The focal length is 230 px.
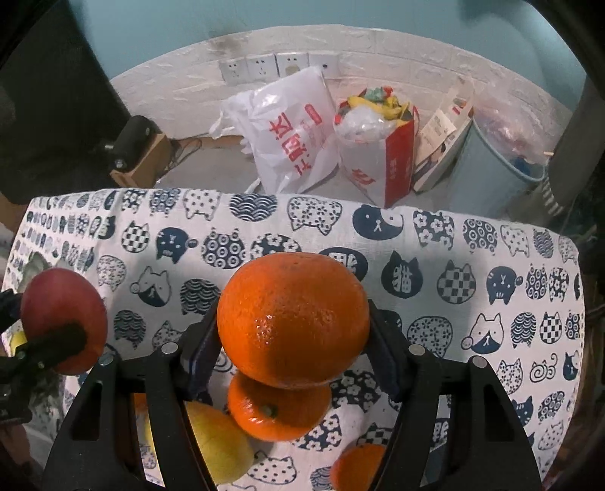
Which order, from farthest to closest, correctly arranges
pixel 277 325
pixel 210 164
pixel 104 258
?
pixel 210 164 > pixel 104 258 > pixel 277 325

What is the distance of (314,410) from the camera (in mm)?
107

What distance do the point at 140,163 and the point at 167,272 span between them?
2.446 ft

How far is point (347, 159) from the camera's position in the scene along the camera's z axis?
19.18 inches

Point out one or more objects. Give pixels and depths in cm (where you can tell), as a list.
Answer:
- red-and-white bag (378, 150): 41.3 cm
- yellow fruit (219, 442)
- blue bucket (495, 162)

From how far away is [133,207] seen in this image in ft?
0.704

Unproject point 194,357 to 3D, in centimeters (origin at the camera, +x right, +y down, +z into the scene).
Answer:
(-3.5, 4.0, 7.1)

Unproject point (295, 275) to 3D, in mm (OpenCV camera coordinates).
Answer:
(1, 11, 85)

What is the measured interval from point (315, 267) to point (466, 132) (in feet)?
1.924

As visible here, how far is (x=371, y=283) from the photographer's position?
0.162 metres

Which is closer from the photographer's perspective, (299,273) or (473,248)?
(299,273)

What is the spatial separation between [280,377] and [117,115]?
1056 millimetres

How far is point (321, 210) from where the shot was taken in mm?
180

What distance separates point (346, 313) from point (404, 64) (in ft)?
2.052

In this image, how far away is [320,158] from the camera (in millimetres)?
601

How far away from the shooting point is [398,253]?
16.3 centimetres

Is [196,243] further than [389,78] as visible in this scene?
No

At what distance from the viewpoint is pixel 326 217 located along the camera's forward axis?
0.585 feet
